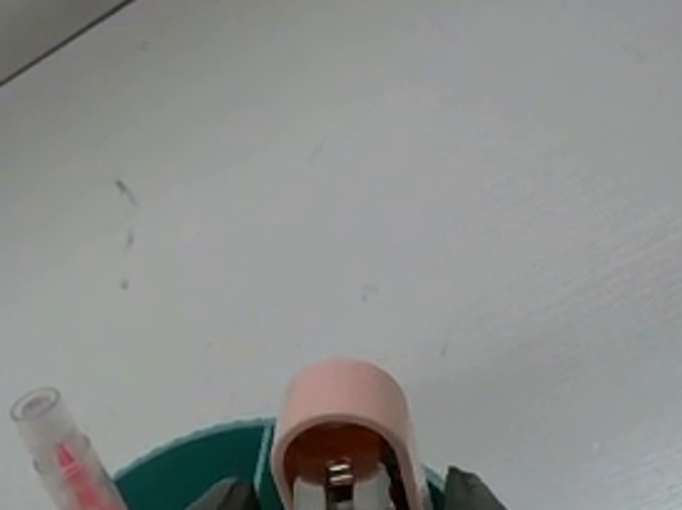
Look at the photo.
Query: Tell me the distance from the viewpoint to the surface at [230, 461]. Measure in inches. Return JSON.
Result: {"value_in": 8.8}
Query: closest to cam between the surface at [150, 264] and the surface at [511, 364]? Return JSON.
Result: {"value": "surface at [511, 364]"}
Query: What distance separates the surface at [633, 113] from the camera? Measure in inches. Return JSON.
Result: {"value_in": 12.8}
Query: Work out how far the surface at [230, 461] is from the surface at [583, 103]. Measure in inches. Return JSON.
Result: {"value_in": 7.3}
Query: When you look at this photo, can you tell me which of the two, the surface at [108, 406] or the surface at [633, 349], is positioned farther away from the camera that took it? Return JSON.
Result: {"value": "surface at [108, 406]"}
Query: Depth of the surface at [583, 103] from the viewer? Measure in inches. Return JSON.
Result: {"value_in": 13.3}
